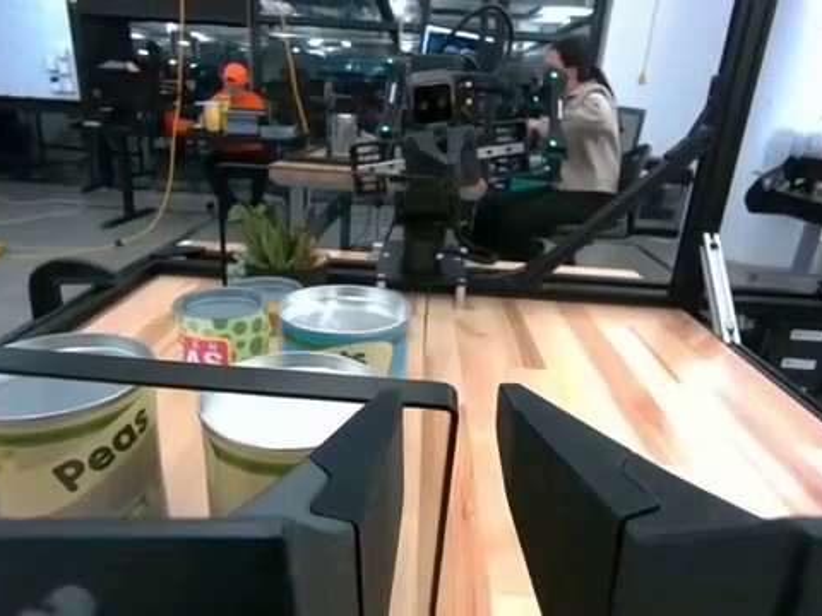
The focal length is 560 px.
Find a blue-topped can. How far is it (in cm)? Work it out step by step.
Pixel: (345, 319)
Edges: (279, 320), (407, 334)
Size in the image = sqrt((407 - 279)^2 + (334 - 320)^2) = 129 px
Actual size: about 6.2 cm
Depth = focal length * actual size / size in the image = 560 * 6.2 / 129 = 26.9 cm
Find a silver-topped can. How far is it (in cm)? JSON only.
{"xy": [55, 442], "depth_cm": 17.5}
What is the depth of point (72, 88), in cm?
366.5
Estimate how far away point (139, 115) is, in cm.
373.1
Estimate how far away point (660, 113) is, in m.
4.12
